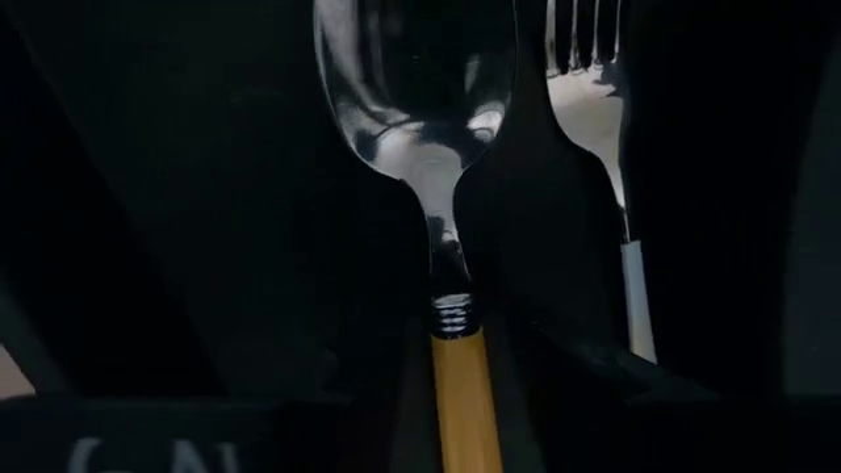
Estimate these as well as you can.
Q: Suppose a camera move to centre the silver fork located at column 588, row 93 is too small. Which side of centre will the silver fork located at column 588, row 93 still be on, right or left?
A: Right
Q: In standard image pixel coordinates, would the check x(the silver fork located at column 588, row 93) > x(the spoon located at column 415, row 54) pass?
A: Yes
